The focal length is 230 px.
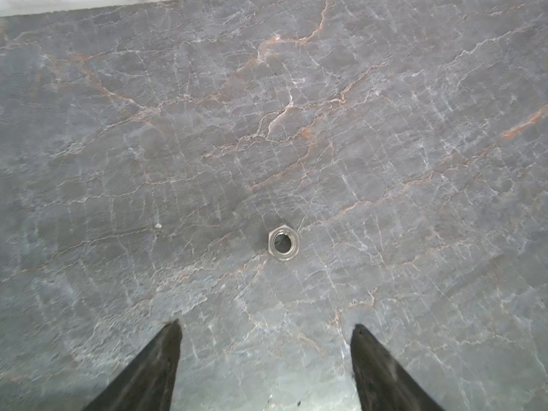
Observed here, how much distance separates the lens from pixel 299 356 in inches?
6.75

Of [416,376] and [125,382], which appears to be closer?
[125,382]

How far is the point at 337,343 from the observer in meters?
0.18

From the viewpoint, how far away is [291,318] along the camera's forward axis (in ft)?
0.57

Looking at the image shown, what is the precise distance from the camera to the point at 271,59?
0.694ft

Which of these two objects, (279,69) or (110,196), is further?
(279,69)

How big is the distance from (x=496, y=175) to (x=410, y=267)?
4.61 inches

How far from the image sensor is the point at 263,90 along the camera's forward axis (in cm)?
20.5

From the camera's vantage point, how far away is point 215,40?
0.686 feet

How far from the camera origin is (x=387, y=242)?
0.633ft

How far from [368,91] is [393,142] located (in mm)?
50

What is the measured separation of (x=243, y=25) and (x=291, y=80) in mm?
70

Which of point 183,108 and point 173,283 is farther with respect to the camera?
point 183,108

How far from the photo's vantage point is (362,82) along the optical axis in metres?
0.22

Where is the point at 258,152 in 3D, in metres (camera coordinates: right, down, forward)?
(-0.014, -0.042, 0.195)

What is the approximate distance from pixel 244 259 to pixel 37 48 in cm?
24.9

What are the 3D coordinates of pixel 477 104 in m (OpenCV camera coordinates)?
(0.194, -0.090, 0.225)
